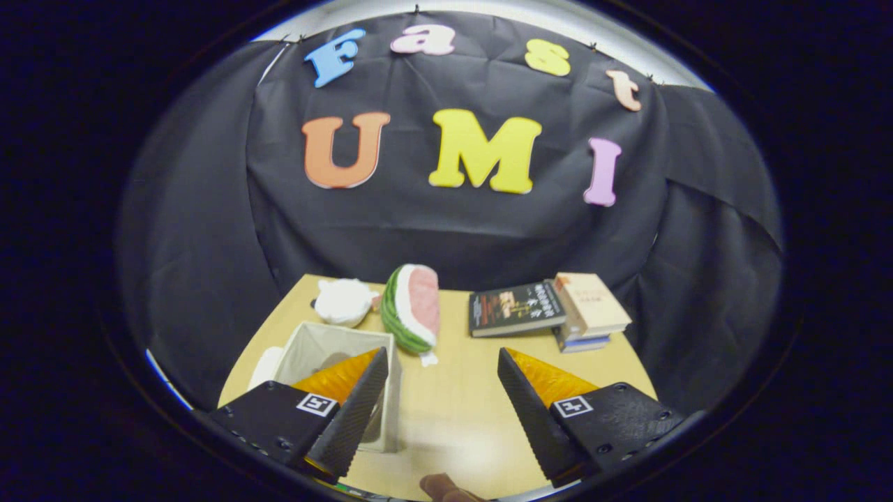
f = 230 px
[INFO] nearest to cam (the watermelon-slice plush near x=410, y=298|the storage box near x=321, y=344): the storage box
[INFO] object width the watermelon-slice plush near x=410, y=298: 0.14 m
[INFO] the white plush toy near x=342, y=304 camera distance: 0.52 m
